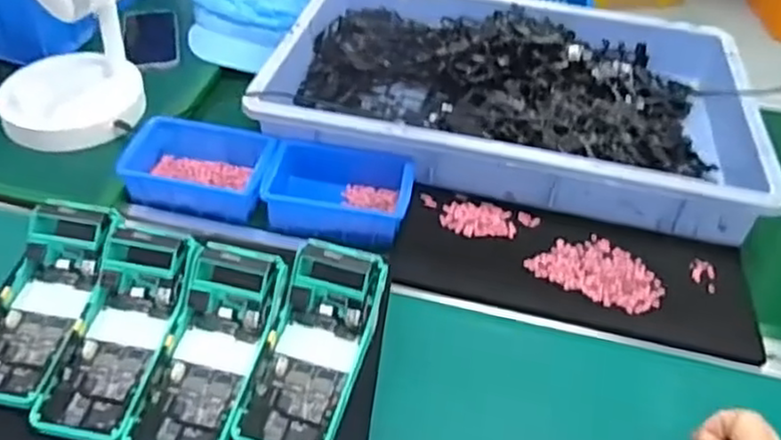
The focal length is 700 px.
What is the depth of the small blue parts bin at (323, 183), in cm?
76.4
